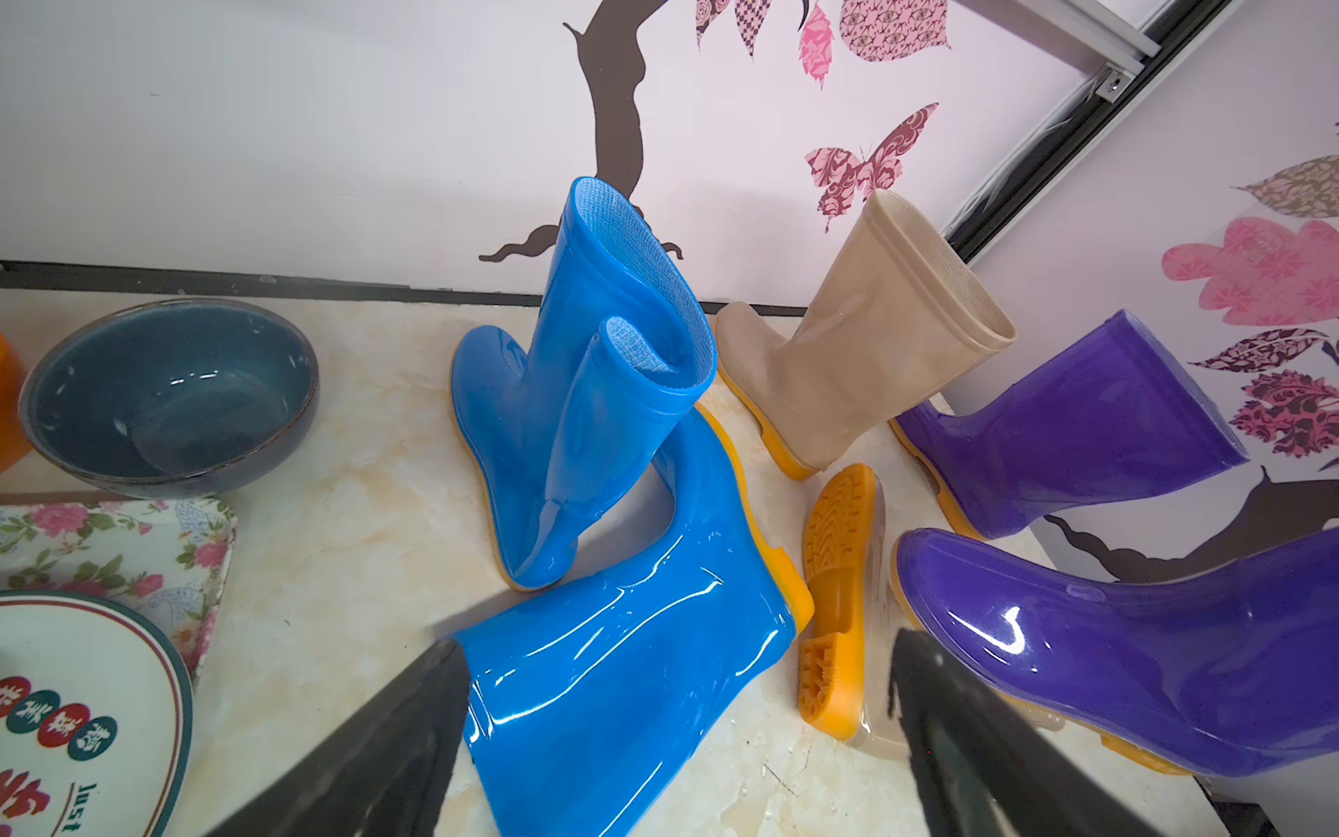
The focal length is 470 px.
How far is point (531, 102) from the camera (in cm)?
42.6
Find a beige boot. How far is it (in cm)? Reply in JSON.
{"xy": [904, 321], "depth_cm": 38.7}
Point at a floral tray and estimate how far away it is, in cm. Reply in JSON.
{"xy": [146, 553], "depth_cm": 30.2}
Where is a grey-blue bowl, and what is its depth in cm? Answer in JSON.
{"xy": [169, 402], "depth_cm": 33.6}
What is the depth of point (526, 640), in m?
0.332
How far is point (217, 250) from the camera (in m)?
0.425
